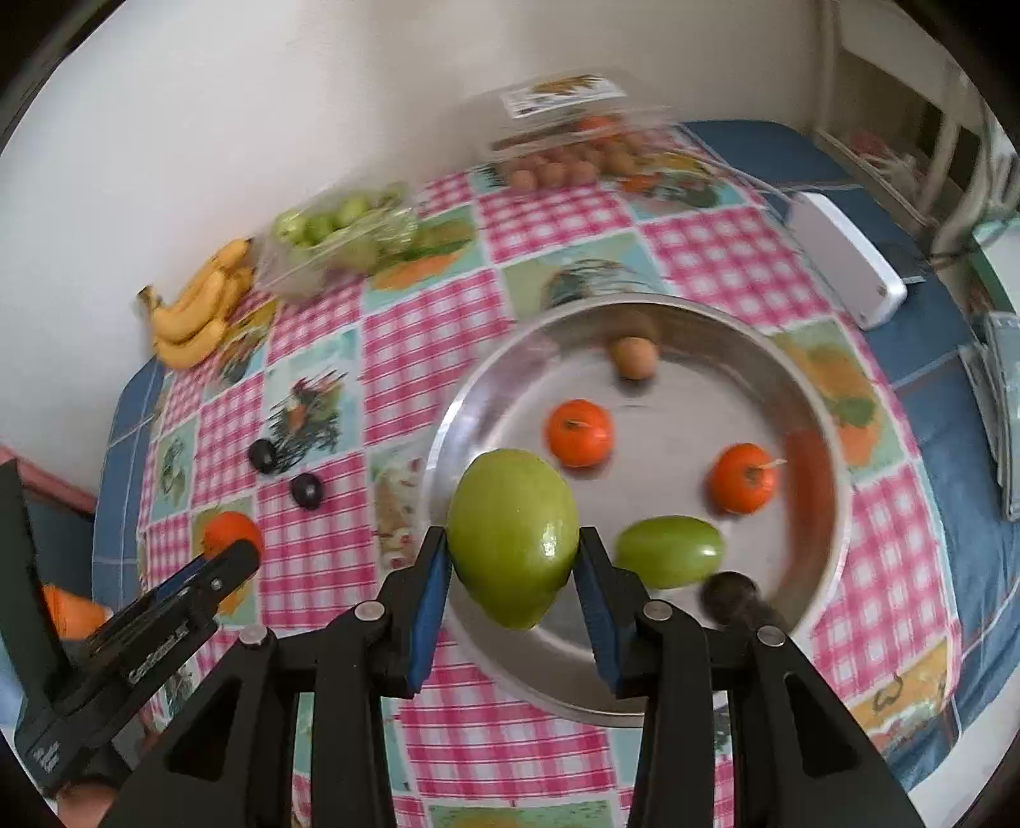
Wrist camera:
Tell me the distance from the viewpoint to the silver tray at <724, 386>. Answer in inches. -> 8 inches
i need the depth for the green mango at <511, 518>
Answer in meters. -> 0.10 meters
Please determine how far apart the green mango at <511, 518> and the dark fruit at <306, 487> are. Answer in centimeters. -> 21 centimeters
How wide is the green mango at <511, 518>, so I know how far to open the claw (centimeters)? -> 4 centimeters
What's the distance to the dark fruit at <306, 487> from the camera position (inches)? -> 10 inches
